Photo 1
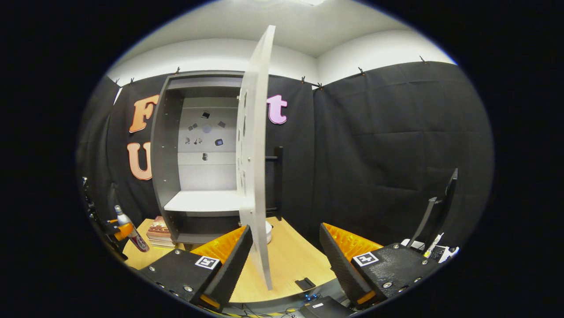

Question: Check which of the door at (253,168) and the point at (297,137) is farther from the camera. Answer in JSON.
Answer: {"answer": "point at (297,137)"}

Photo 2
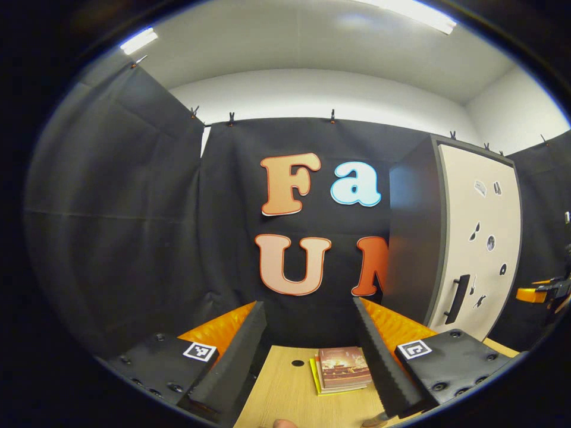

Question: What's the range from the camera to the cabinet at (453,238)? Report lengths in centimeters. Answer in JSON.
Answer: {"answer_cm": 28.4}

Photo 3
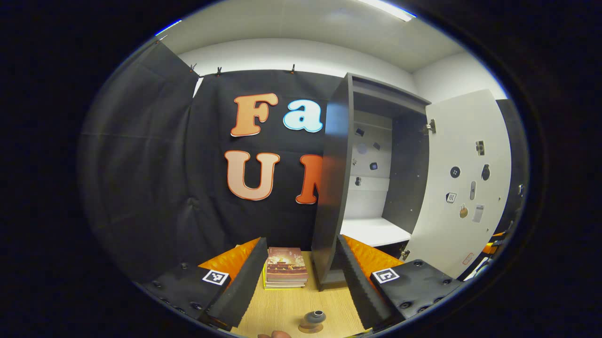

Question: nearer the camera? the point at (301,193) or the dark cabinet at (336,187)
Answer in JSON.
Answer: {"answer": "dark cabinet at (336,187)"}

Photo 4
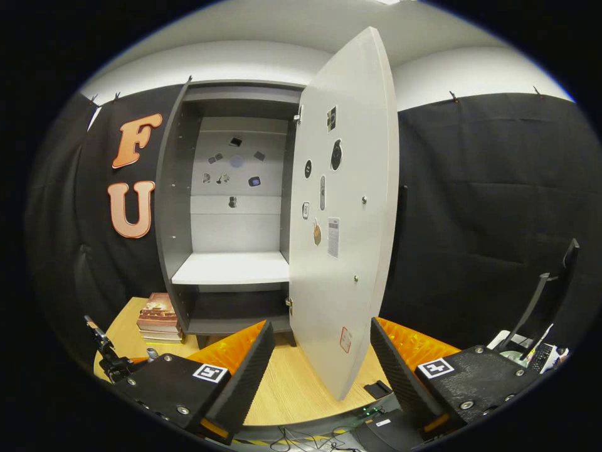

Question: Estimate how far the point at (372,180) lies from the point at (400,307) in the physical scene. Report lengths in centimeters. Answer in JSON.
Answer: {"answer_cm": 127.6}

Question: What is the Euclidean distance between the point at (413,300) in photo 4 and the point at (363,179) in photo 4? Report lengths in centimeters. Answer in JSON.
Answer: {"answer_cm": 118.4}

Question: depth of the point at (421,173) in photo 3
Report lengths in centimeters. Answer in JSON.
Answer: {"answer_cm": 47.0}

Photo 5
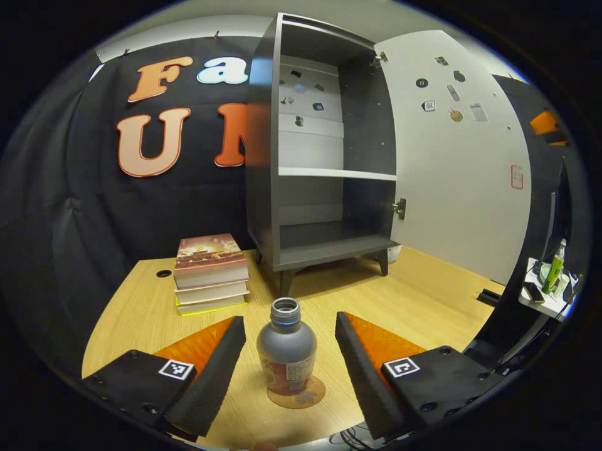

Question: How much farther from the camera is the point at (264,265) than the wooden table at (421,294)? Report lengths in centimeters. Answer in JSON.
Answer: {"answer_cm": 21.3}

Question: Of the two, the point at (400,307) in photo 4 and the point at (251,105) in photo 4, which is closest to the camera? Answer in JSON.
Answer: {"answer": "point at (251,105) in photo 4"}

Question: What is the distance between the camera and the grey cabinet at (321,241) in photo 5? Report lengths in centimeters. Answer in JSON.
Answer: {"answer_cm": 53.0}

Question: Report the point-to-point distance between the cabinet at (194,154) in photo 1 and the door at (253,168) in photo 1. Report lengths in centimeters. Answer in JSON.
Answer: {"answer_cm": 72.5}

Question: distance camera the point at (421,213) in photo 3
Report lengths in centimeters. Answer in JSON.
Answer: {"answer_cm": 40.4}

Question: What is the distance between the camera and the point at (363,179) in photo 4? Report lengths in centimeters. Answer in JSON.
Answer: {"answer_cm": 22.1}

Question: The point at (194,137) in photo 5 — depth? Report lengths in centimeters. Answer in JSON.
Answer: {"answer_cm": 63.9}

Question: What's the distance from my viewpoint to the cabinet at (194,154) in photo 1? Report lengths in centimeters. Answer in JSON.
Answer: {"answer_cm": 72.4}

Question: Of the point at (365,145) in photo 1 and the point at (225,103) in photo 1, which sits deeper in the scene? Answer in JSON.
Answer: {"answer": "point at (365,145) in photo 1"}

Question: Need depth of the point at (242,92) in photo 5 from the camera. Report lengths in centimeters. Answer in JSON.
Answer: {"answer_cm": 65.7}

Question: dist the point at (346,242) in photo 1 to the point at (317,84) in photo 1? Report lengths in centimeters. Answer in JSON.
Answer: {"answer_cm": 181.0}

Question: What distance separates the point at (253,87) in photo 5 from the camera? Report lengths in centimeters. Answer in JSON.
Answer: {"answer_cm": 46.6}

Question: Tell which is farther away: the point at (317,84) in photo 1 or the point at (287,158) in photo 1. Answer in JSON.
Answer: {"answer": "point at (317,84) in photo 1"}

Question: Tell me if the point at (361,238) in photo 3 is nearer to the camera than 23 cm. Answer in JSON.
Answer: {"answer": false}

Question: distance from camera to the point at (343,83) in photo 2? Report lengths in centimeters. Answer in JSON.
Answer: {"answer_cm": 90.0}

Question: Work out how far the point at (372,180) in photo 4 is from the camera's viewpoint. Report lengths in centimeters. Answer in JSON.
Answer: {"answer_cm": 20.3}

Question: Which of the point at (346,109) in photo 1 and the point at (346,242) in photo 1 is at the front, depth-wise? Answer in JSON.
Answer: {"answer": "point at (346,242) in photo 1"}

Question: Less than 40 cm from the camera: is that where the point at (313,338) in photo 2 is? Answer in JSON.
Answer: {"answer": false}

